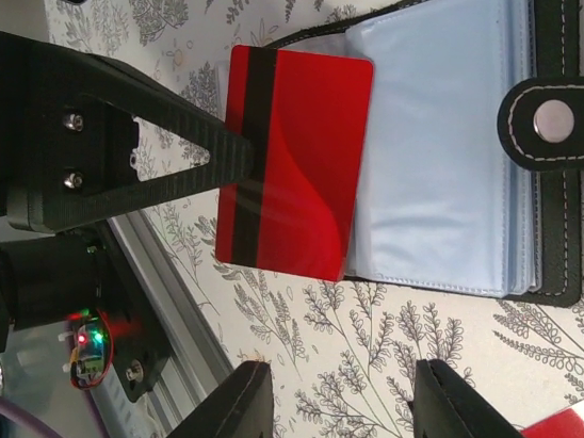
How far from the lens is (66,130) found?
0.560 feet

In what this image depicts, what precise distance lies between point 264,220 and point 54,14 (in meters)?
0.35

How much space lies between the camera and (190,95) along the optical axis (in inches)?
10.69

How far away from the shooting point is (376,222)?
6.55 inches

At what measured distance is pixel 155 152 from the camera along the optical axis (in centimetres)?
30.8

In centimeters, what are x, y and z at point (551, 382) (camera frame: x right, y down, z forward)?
(8.3, 5.2, 13.7)

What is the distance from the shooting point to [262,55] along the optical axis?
17.1 cm

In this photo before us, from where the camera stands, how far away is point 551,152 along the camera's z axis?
3.91 inches

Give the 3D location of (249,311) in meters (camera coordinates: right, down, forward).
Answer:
(-0.022, 0.050, 0.250)

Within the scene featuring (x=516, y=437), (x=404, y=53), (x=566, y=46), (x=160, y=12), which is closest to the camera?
(x=516, y=437)

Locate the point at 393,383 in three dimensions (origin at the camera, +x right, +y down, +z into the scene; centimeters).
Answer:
(4.2, 6.7, 18.3)

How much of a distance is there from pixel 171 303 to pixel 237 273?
7.6 centimetres

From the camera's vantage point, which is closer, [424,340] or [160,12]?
[424,340]

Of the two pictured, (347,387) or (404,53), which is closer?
(404,53)

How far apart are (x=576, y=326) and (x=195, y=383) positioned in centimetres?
22.7

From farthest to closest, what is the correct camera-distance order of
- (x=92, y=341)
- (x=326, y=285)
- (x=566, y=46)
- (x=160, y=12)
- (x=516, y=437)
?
(x=92, y=341) > (x=160, y=12) > (x=326, y=285) > (x=566, y=46) > (x=516, y=437)

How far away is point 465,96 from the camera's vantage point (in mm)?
139

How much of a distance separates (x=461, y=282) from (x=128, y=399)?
0.30m

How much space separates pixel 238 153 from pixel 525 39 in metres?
0.10

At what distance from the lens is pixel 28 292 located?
1.023ft

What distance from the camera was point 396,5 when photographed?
0.17 m

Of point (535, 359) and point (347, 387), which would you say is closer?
point (535, 359)

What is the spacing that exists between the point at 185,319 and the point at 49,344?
0.879 ft
